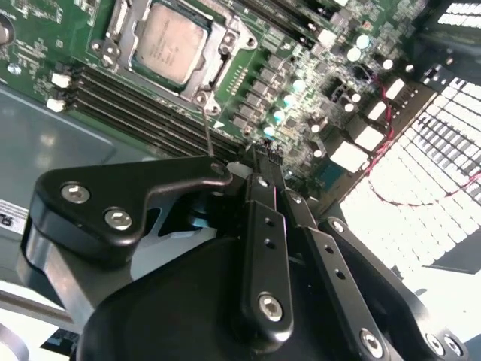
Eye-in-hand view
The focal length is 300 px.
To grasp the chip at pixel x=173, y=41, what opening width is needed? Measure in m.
0.041
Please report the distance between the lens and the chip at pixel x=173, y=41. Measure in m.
0.201
